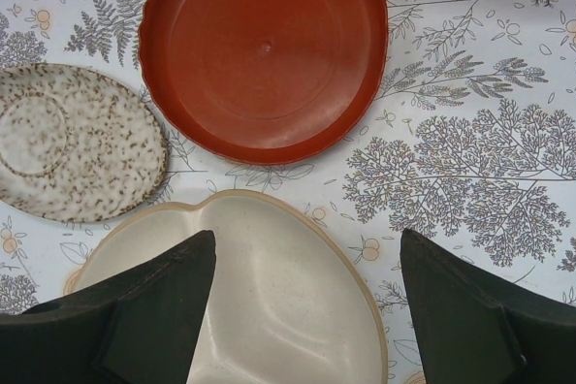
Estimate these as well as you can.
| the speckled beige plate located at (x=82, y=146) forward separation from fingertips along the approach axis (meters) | 0.127 |
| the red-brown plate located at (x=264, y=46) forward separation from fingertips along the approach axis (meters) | 0.172 |
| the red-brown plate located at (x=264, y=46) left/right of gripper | left |
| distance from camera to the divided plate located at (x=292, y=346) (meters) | 0.243 |
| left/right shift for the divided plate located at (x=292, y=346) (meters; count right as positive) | -0.010 |
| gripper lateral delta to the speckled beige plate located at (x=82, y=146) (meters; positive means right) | -0.172 |
